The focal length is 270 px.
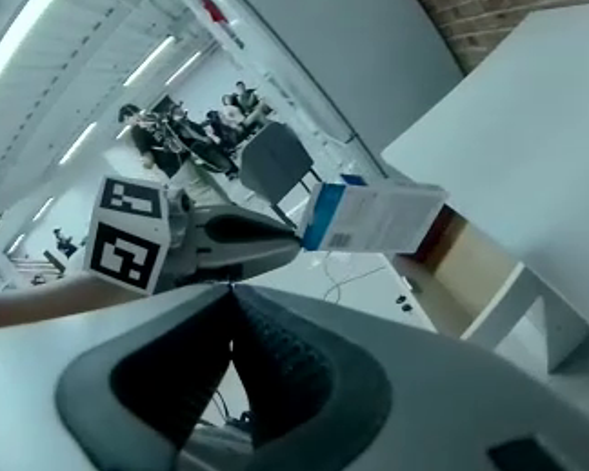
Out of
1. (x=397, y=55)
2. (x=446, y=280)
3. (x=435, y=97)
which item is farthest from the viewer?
(x=435, y=97)

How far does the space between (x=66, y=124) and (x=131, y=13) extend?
6.778 ft

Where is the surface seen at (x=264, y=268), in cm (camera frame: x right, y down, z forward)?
(-2.7, 3.1, 26.3)

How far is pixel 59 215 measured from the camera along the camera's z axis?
3.465m

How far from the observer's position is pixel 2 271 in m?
3.055

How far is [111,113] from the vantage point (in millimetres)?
3351

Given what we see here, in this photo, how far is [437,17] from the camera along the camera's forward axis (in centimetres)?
79.2

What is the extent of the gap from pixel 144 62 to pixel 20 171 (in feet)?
8.921

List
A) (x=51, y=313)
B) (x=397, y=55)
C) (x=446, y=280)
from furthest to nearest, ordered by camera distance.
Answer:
(x=397, y=55) > (x=446, y=280) > (x=51, y=313)

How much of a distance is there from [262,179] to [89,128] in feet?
12.094

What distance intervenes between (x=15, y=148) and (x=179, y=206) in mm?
4671

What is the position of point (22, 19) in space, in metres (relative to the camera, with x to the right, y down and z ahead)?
(-1.784, -1.323, 0.871)

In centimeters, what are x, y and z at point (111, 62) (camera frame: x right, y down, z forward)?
(-270.8, -247.7, 294.9)

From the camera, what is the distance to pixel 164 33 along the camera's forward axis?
3047mm

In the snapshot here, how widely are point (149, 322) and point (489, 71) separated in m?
0.754

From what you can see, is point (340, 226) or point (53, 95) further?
point (53, 95)

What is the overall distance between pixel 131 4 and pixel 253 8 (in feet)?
9.616

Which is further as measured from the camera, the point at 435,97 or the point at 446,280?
the point at 435,97

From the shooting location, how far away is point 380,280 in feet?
4.500

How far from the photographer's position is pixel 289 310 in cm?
9.8

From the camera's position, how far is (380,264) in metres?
1.431

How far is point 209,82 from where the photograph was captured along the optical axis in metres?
3.444

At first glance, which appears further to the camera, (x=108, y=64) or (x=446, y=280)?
(x=108, y=64)
